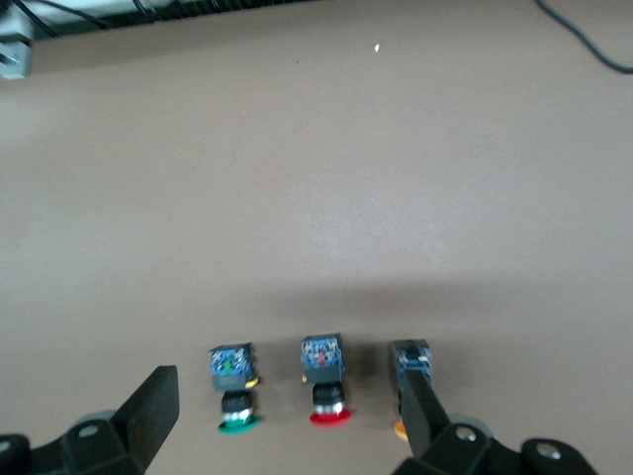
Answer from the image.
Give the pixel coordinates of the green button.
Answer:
(x=235, y=391)
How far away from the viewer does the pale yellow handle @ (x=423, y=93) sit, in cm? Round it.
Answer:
I can't answer that: there isn't a pale yellow handle in the photo.
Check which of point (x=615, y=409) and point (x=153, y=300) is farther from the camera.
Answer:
point (x=153, y=300)
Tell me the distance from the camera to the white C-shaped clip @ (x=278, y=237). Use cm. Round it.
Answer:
The camera can't see the white C-shaped clip from here.
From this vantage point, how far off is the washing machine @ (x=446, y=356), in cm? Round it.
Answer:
I can't answer that: there isn't a washing machine in the photo.
